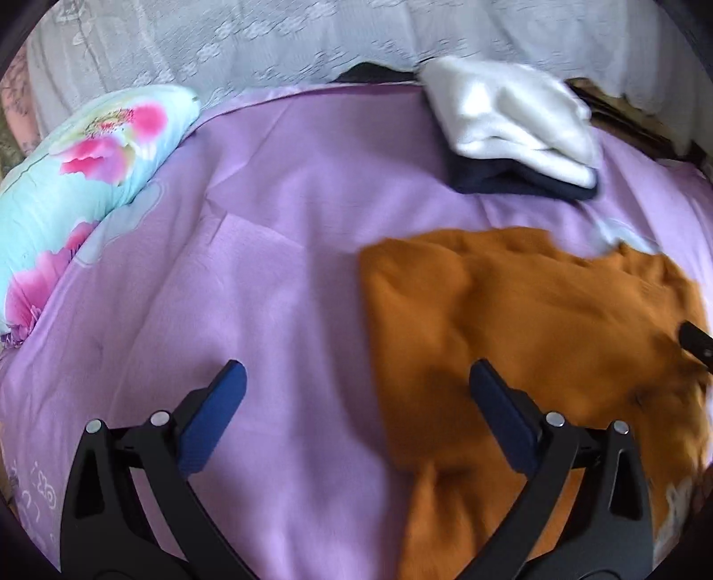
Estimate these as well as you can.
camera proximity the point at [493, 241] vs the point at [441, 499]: the point at [441, 499]
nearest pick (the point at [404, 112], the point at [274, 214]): the point at [274, 214]
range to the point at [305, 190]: 8.3 inches
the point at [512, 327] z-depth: 4.7 inches
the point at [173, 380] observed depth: 4.3 inches
